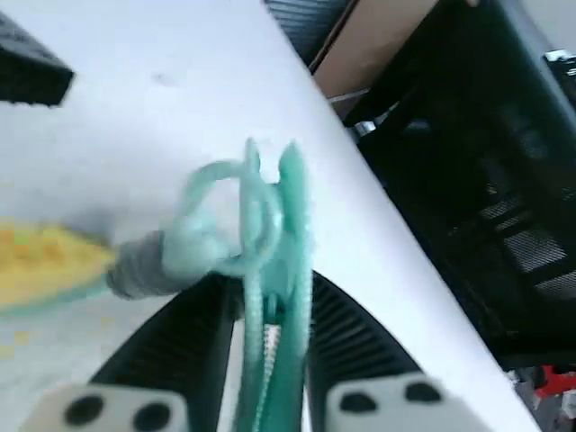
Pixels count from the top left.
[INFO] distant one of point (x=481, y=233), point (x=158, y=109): point (x=481, y=233)
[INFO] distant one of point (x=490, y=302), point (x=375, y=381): point (x=490, y=302)
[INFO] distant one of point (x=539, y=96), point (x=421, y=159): point (x=421, y=159)
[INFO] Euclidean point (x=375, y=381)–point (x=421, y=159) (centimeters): 54.8
